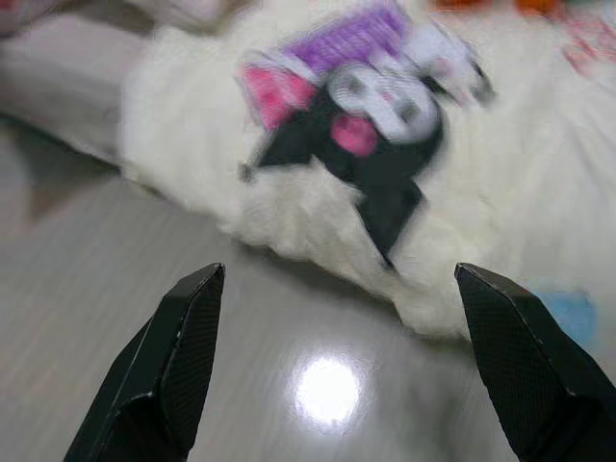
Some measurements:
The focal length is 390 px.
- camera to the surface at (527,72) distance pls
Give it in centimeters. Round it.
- 41cm
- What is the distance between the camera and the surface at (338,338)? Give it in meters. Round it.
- 0.75m
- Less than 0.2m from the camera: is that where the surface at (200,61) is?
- no
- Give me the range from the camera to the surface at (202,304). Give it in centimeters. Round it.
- 9cm
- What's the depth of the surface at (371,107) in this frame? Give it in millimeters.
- 407mm
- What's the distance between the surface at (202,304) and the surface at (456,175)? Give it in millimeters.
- 337mm
